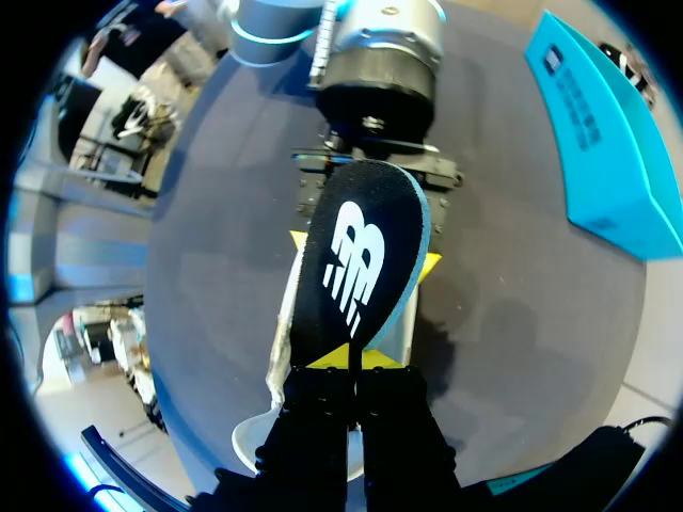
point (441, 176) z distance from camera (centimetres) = 14.5
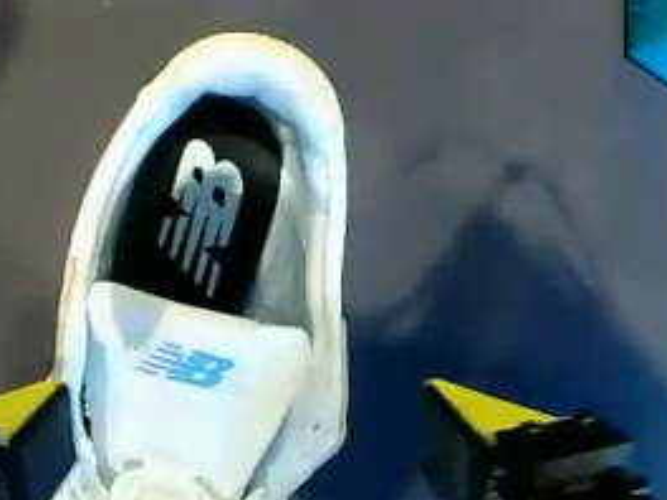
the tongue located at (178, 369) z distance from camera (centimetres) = 13.9
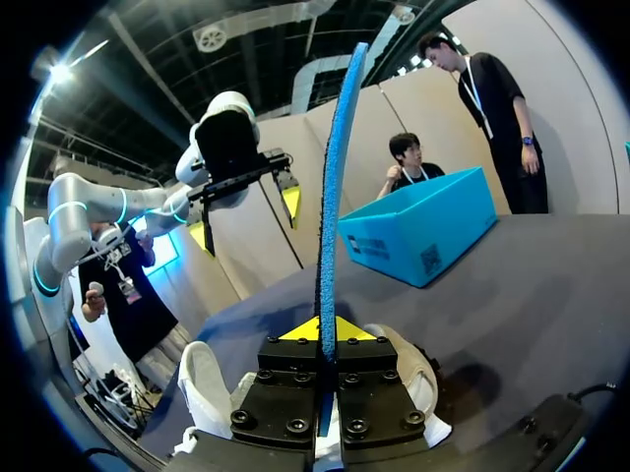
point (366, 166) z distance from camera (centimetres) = 176.8
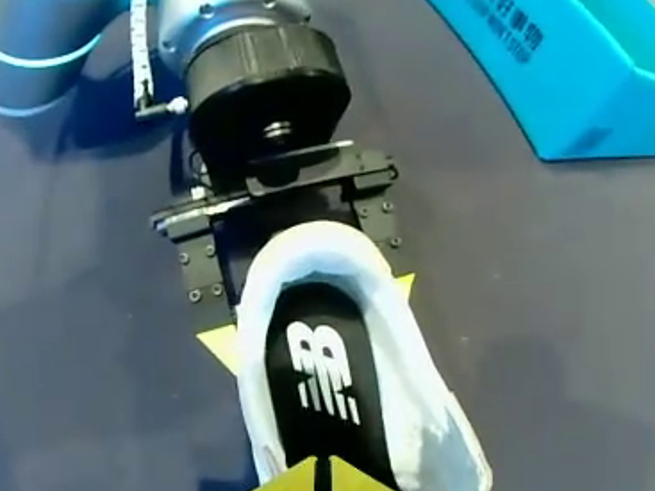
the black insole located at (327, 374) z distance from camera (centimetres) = 18.8
